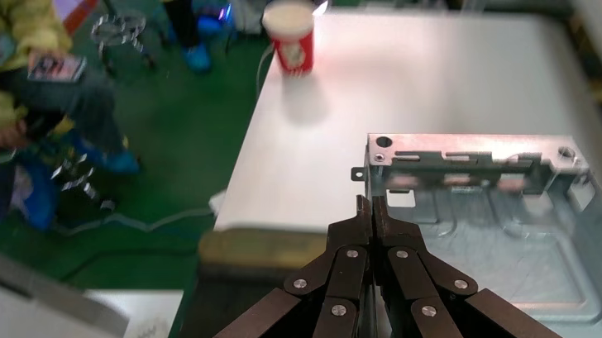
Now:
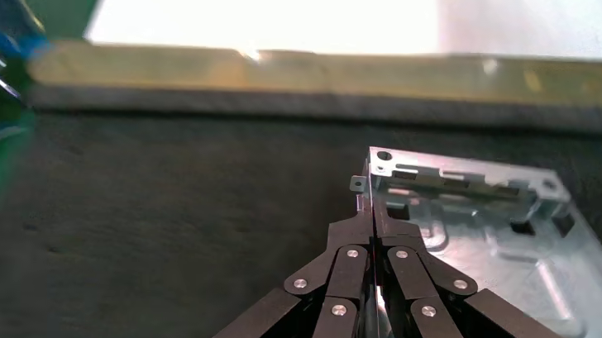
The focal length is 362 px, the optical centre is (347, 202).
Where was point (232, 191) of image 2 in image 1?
hidden
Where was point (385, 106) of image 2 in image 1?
hidden
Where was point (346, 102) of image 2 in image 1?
hidden
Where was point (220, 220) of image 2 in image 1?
out of view
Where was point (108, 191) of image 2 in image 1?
hidden
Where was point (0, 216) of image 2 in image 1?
[178, 337]
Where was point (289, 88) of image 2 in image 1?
hidden
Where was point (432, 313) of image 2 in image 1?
on the gripper
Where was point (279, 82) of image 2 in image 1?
hidden
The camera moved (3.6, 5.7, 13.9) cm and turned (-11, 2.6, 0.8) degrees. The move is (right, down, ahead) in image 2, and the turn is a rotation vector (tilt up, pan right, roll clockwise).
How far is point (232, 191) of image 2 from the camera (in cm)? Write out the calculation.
In image 1: hidden, so can't triangulate
Depth by eye ≈ 22.9 cm
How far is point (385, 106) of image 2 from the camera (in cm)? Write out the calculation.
In image 1: hidden, so can't triangulate
Depth by eye ≈ 25.1 cm
